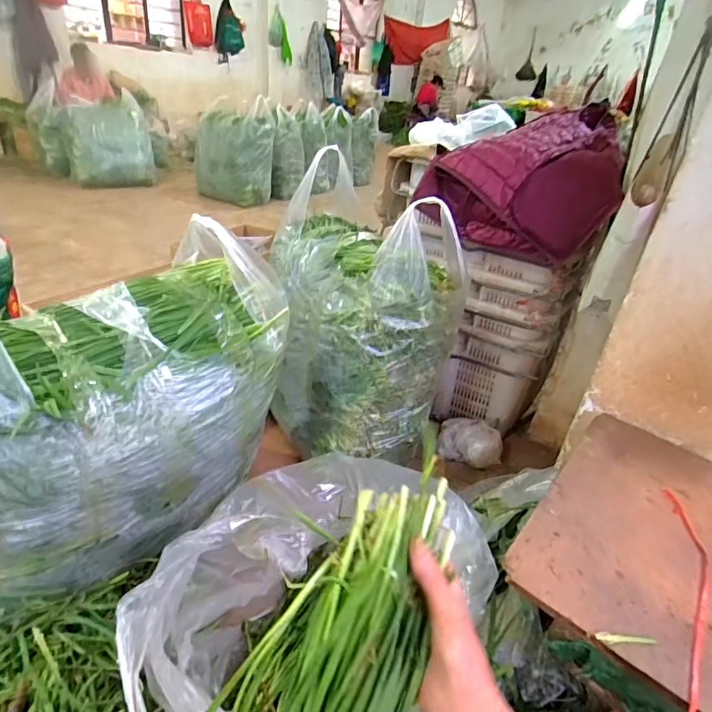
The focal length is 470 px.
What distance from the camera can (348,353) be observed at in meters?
1.007

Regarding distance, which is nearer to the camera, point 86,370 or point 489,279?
point 86,370

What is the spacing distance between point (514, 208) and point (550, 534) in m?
0.688

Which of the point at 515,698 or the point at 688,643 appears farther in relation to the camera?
the point at 515,698

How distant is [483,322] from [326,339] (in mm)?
470

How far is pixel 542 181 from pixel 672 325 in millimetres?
395

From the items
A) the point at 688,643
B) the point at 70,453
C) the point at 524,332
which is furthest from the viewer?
the point at 524,332

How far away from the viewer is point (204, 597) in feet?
2.559

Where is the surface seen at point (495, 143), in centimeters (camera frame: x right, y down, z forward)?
(31.7, -48.4, 107.3)

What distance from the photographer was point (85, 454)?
0.625 meters

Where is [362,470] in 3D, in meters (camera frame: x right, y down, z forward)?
(0.013, 0.221, 0.909)

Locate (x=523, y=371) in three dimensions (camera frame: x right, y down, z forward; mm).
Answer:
(453, 43, 1277)

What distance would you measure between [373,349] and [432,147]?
0.551 m

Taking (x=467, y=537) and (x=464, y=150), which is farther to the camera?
(x=464, y=150)

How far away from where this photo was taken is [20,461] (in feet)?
1.890

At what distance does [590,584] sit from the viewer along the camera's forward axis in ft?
1.902

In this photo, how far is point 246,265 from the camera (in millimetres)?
842

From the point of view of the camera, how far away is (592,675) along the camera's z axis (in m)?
0.658

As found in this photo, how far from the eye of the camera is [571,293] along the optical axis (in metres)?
1.196

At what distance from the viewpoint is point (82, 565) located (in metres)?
0.777

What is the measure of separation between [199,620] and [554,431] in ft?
3.617

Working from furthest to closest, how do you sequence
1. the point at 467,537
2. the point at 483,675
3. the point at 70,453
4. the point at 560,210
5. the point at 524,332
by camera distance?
the point at 524,332 → the point at 560,210 → the point at 467,537 → the point at 70,453 → the point at 483,675

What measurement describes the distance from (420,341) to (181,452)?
0.531 meters
